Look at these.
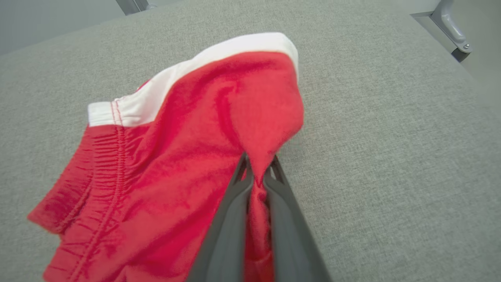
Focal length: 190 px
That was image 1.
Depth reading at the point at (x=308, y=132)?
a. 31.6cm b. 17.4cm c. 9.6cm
b. 17.4cm
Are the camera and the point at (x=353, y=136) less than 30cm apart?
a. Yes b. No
a. Yes
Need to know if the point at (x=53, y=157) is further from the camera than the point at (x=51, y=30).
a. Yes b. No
b. No
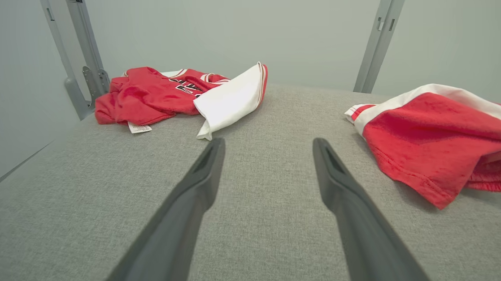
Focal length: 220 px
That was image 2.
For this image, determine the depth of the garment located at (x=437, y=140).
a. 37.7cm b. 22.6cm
b. 22.6cm
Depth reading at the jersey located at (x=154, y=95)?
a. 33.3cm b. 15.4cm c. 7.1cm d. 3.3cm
a. 33.3cm
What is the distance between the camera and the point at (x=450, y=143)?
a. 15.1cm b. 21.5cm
b. 21.5cm
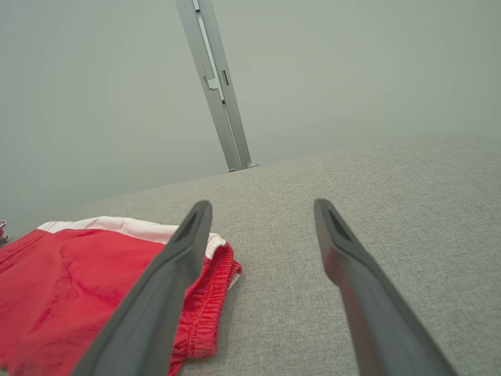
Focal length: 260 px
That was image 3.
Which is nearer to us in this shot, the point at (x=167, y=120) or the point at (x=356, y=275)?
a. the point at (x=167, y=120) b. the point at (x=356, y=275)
b. the point at (x=356, y=275)
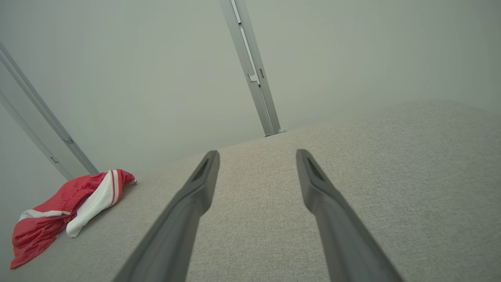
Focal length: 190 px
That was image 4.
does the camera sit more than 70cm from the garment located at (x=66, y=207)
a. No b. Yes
a. No
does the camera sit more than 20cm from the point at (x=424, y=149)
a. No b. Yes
b. Yes
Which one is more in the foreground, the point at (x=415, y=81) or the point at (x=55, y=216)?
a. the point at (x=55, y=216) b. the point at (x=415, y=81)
a. the point at (x=55, y=216)
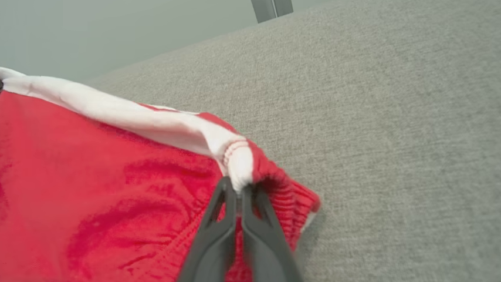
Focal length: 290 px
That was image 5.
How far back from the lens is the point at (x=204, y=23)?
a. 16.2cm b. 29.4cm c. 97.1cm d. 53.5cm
d. 53.5cm
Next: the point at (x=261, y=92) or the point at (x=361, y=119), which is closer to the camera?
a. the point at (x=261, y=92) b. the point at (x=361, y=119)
b. the point at (x=361, y=119)
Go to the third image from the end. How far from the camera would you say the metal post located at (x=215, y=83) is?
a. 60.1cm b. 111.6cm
a. 60.1cm
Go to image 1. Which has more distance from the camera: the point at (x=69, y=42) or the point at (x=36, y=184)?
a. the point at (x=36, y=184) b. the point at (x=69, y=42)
b. the point at (x=69, y=42)
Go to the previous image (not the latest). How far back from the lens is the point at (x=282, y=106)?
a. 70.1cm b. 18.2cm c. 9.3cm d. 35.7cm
a. 70.1cm
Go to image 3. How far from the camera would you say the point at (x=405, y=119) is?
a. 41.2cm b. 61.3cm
b. 61.3cm
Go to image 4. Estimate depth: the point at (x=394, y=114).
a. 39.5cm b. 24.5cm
a. 39.5cm
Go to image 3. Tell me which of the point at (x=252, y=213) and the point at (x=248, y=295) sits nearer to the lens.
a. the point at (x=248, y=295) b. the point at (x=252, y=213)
a. the point at (x=248, y=295)
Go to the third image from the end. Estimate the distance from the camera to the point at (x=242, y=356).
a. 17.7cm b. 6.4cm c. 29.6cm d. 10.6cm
a. 17.7cm
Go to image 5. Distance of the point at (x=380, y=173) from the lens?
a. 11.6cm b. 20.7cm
a. 11.6cm
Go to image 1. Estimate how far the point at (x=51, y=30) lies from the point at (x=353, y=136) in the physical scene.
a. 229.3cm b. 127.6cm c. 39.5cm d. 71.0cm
d. 71.0cm
